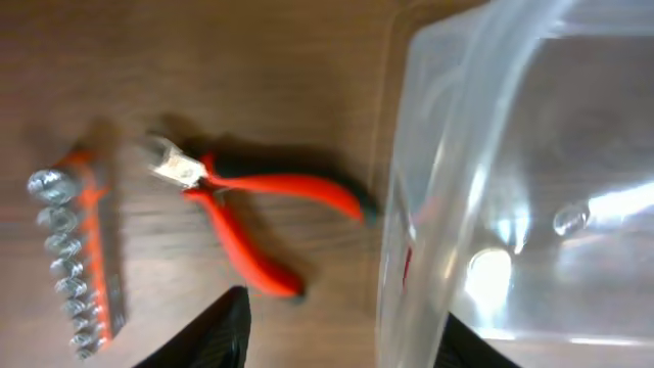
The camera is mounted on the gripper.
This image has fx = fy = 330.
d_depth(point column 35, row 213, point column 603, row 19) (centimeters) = 4.7
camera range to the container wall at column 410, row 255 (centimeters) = 17.2
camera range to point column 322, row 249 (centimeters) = 17.1
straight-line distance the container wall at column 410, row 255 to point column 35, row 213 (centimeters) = 19.5
